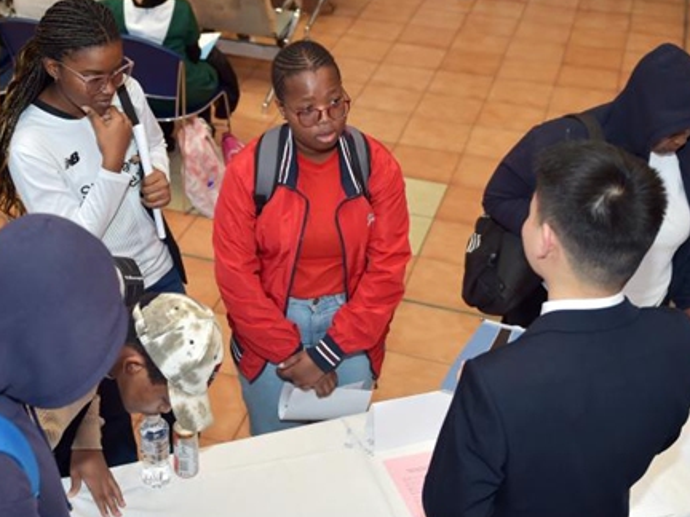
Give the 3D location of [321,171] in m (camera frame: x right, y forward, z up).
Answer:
(-0.06, 2.63, 0.24)

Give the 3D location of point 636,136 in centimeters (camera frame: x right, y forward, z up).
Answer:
(78, 267, 33)

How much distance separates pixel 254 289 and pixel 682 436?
1.17 m

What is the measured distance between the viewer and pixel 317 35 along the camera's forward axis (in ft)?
22.0

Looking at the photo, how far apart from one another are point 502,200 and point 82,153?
3.97 feet

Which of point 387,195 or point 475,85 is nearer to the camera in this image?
point 387,195

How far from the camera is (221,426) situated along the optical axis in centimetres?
358

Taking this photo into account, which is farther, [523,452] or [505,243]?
[505,243]

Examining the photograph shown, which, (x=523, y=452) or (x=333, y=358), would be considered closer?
(x=523, y=452)

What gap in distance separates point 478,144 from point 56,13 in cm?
327

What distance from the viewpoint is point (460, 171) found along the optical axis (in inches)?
206

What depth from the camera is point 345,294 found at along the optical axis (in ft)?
9.25

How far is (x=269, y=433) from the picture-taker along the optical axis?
266cm

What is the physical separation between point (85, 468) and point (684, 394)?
4.29 ft

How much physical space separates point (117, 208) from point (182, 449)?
29.3 inches

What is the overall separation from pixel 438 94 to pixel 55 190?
12.4ft

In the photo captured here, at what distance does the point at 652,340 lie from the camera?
179 centimetres

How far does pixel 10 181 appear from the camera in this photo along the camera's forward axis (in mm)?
2733

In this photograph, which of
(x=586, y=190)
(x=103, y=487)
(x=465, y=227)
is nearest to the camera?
(x=586, y=190)

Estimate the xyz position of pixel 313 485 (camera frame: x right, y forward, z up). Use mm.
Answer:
(-77, 2360, -547)

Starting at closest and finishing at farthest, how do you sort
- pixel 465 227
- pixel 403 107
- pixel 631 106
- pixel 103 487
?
1. pixel 103 487
2. pixel 631 106
3. pixel 465 227
4. pixel 403 107

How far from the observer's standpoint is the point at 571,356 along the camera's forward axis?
1.73 meters

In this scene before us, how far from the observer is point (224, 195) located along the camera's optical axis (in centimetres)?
262
